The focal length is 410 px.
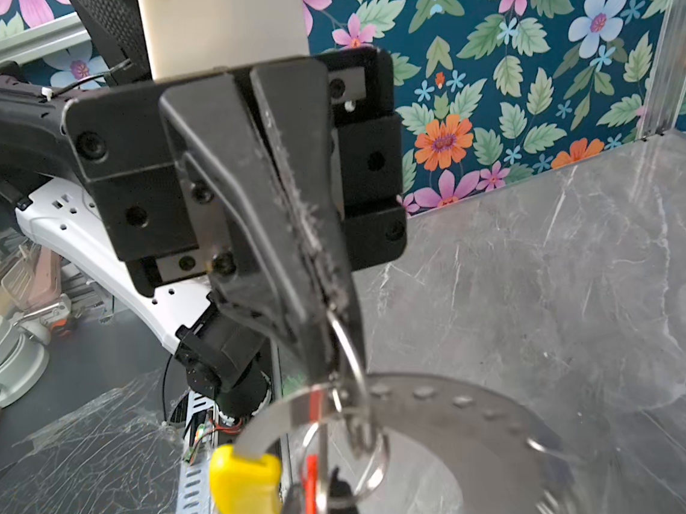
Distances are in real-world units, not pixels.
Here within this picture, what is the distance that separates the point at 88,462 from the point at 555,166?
34.66 inches

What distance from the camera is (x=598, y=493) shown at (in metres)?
0.360

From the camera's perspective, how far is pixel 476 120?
2.369 feet

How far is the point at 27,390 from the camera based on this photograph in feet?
1.908

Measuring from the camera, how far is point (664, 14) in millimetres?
687

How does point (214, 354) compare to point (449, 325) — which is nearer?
point (214, 354)

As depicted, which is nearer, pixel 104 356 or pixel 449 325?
pixel 449 325

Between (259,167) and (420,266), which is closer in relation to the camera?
(259,167)

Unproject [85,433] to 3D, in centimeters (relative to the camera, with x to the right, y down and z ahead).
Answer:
(-34.0, 21.8, 50.4)

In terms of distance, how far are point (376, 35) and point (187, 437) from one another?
0.578 m

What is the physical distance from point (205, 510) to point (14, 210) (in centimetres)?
33.4

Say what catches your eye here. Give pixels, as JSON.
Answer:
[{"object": "small split ring", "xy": [352, 361]}, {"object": "keyring", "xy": [448, 417]}]

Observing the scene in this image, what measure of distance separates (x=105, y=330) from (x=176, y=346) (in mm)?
354

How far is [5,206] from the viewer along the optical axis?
0.358 meters

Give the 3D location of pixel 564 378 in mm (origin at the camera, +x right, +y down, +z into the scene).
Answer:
(232, 121, 443)

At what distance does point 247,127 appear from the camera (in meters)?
0.094

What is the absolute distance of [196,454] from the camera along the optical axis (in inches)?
17.61

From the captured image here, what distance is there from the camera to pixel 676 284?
0.500 m
